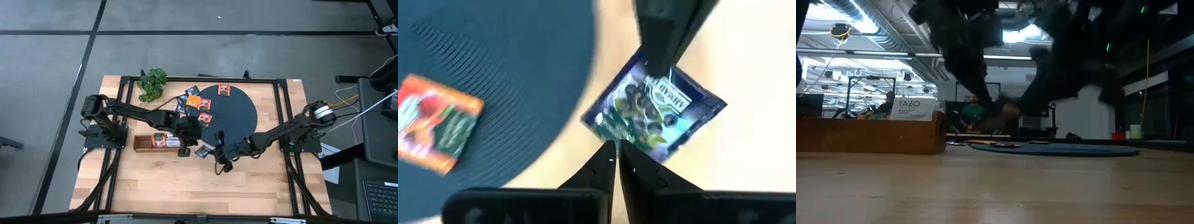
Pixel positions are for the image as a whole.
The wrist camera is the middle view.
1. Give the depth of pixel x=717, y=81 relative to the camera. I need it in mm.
218mm
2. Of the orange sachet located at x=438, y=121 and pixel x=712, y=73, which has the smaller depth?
the orange sachet located at x=438, y=121
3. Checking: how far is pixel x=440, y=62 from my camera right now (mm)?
194mm
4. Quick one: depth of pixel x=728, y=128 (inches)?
8.2in
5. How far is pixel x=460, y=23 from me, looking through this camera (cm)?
20.5cm
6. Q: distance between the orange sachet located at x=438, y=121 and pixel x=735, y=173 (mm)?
284mm
